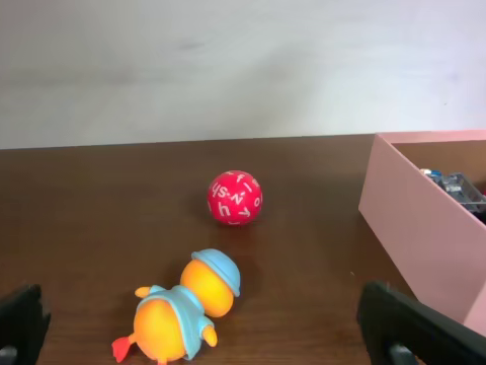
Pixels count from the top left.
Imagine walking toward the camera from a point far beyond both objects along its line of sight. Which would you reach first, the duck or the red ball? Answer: the red ball
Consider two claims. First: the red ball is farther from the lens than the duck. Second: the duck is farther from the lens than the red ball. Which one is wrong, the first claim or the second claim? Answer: the second claim
